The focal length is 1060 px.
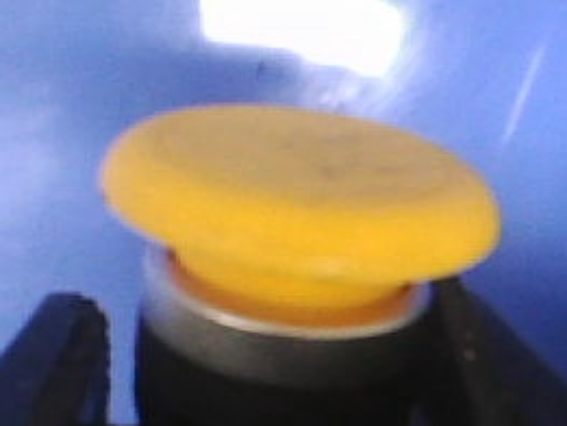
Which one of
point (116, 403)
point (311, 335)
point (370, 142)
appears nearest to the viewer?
point (311, 335)

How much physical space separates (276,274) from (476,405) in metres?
0.021

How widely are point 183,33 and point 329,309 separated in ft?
0.224

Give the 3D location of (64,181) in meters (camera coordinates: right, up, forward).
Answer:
(-0.033, 0.005, 0.161)

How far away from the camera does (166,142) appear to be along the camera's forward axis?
0.117 m

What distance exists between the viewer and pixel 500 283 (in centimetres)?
17.4

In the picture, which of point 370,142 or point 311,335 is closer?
point 311,335

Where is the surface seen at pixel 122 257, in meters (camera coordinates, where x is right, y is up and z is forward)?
(-0.025, -0.007, 0.165)

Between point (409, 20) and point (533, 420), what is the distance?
84 millimetres

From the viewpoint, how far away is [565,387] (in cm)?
9.9

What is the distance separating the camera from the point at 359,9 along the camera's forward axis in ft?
0.526

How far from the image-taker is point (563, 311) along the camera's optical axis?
0.177 m

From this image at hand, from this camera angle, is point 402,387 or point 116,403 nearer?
point 402,387

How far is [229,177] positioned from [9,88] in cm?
6.2

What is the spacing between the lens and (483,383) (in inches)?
3.87

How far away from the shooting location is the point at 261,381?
99mm

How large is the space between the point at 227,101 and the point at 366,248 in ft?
0.217

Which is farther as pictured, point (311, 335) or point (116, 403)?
point (116, 403)

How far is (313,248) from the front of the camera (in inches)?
3.90

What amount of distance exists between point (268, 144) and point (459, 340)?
31mm

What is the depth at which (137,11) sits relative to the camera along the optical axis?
0.156 m

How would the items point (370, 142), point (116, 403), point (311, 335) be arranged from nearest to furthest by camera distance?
point (311, 335) < point (370, 142) < point (116, 403)

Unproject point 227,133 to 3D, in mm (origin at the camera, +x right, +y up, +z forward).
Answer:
(-6, 9, 122)
